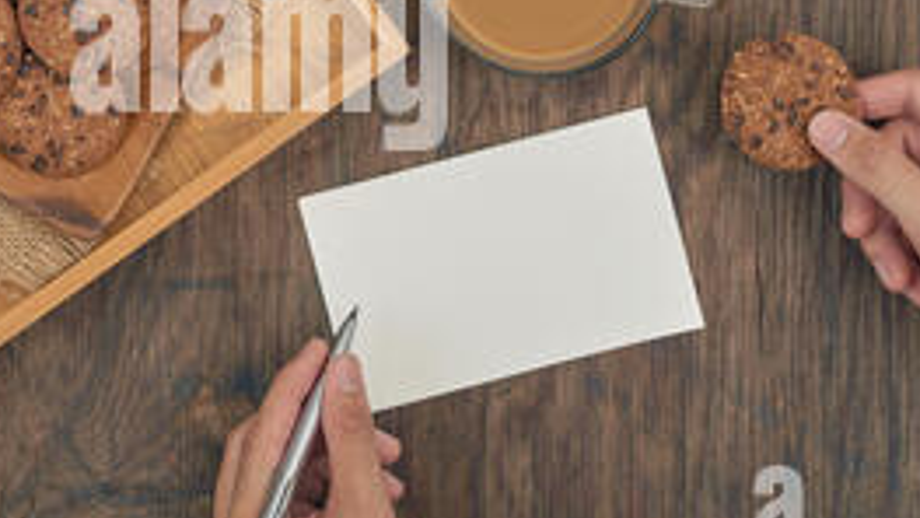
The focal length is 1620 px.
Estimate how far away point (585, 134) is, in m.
0.676
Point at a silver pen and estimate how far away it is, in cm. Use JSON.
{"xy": [292, 463], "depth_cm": 63.2}
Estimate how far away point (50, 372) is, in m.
0.676
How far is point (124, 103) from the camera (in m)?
0.627
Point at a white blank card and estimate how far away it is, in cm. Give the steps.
Position in the image: (505, 260)
Edge pixels: (327, 299), (676, 222)
Size in pixels = √((676 - 327)² + (299 - 222)²) = 357 px
Real size ≈ 14.9 cm
Distance = focal length · real size / size in pixels = 1620 · 14.9 / 357 = 67.6 cm
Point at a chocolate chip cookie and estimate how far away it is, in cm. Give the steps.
Position in the image: (781, 99)
Edge pixels: (743, 152), (823, 43)
Size in pixels = √((823 - 743)² + (152 - 43)²) = 135 px
Real size ≈ 5.5 cm
Distance = focal length · real size / size in pixels = 1620 · 5.5 / 135 = 66.0 cm
